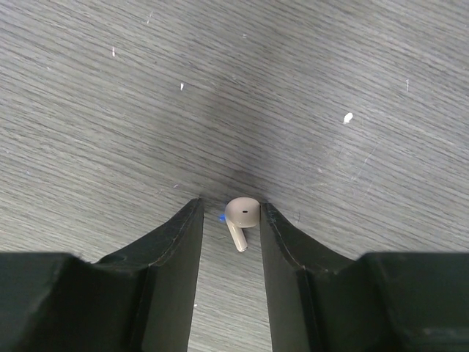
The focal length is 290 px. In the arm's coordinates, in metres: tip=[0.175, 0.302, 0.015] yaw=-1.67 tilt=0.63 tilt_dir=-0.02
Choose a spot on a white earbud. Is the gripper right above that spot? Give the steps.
White earbud: pixel (242, 210)
Where the gripper would land: (230, 210)
Error right in the picture: about 0.007 m
Error up in the picture: about 0.003 m
Picture right, in the arm's axes = (cos(yaw), sin(yaw)) = (cos(-1.67), sin(-1.67)) = (-0.099, -0.995)
Picture up, in the arm's axes = (-sin(yaw), cos(yaw)) = (0.995, -0.099)
Move = error right * picture right + error up * picture up = 0.007 * (-0.099, -0.995) + 0.003 * (0.995, -0.099) = (0.002, -0.007) m
Goal = tip + move = (0.175, 0.302) + (0.002, -0.007) = (0.177, 0.295) m
Length of the move = sqrt(0.002^2 + (-0.007)^2) = 0.007 m
Lined up (within 0.02 m)? 0.007 < 0.02, so yes
